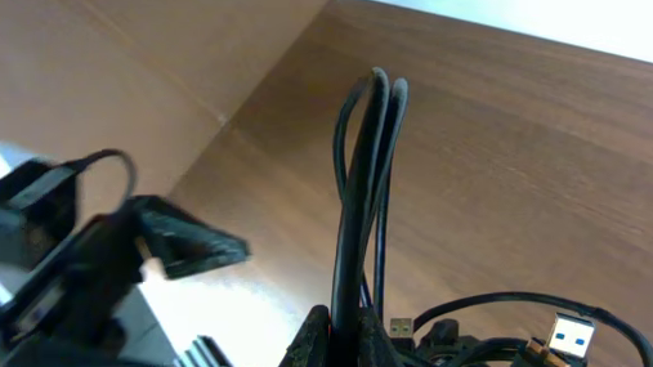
In camera coordinates, the point at (66,183) has a depth of 22.1 cm.
The camera is separated from the point at (227,8) by 87.6 cm.
distance from the point at (66,183) to the point at (353,10) is roughly 86.0 cm
The direct distance between the point at (22,285) and the point at (120,253) works out to 5.6 cm.
Between the point at (63,204) and the point at (353,10), the one that comes first in depth is the point at (63,204).
The estimated depth of the point at (22,285) from the camera is 22.8 cm.
The point at (120,253) appears at a camera distance of 27.4 cm.
The point at (88,19) appears at a camera distance of 73.2 cm.
